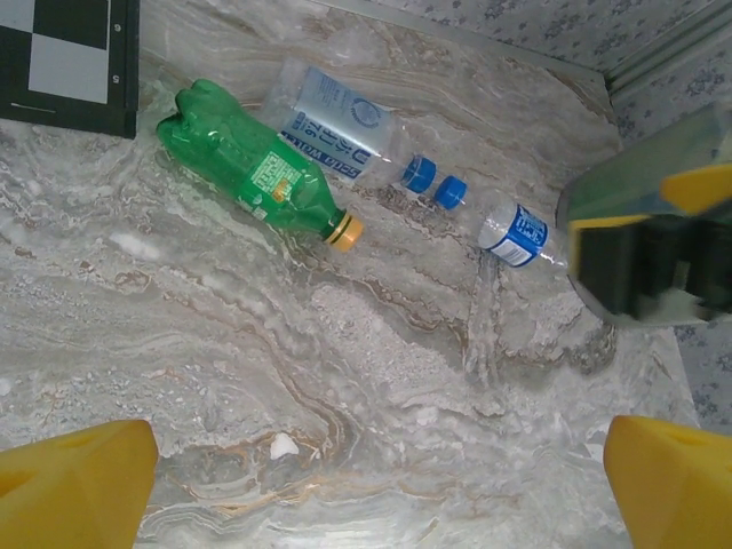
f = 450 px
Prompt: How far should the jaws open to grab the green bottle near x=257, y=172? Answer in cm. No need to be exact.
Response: 6 centimetres.

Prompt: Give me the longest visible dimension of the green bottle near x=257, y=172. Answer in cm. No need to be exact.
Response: 16 centimetres.

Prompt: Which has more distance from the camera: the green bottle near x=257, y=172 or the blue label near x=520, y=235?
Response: The blue label.

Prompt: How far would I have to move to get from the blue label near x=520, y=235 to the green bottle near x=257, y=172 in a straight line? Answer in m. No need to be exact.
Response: 0.26 metres.

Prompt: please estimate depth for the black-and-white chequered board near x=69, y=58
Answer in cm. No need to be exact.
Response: 28 centimetres.

